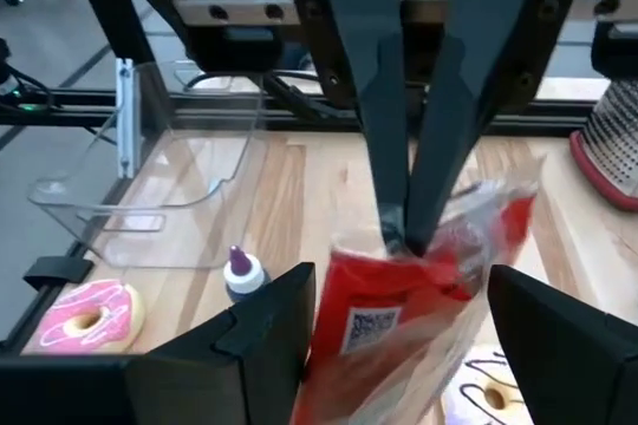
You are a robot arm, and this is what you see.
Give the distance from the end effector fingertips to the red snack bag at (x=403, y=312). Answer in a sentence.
Measured at the fingertips, my distance to the red snack bag at (x=403, y=312) is 23 mm.
